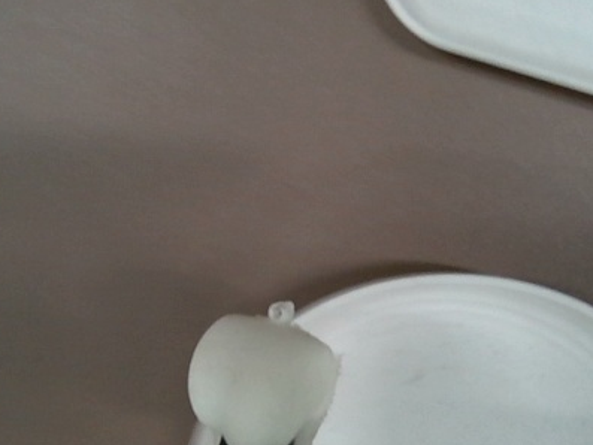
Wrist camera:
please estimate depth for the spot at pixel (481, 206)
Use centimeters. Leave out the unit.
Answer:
21.8
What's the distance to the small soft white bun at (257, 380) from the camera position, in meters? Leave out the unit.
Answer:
0.148
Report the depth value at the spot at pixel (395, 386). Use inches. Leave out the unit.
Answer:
8.9
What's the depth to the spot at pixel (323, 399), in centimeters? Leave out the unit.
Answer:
15.5
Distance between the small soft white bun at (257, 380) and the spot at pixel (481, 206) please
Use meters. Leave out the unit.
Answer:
0.116
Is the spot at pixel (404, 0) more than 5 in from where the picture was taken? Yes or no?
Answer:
yes
